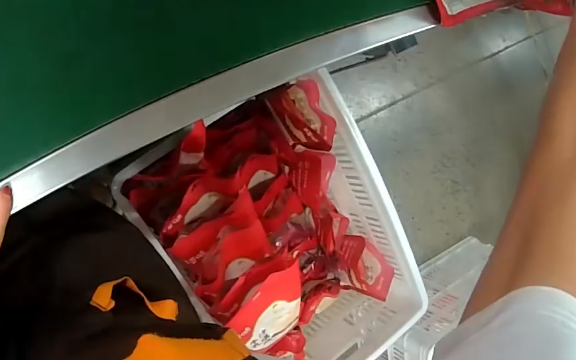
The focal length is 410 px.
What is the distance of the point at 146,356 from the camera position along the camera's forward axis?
23.8 centimetres

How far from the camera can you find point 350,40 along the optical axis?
543 mm

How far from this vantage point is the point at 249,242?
0.751 m

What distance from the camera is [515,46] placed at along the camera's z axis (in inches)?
66.39

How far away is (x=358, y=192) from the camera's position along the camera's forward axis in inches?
37.11

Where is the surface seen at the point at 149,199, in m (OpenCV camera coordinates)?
(-0.253, 0.034, 0.714)

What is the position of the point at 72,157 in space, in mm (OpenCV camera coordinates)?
(-224, -29, 387)

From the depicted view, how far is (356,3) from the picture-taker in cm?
60.6

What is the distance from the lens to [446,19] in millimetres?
594

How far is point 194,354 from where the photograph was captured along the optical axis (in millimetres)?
239

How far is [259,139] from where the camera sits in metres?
0.935
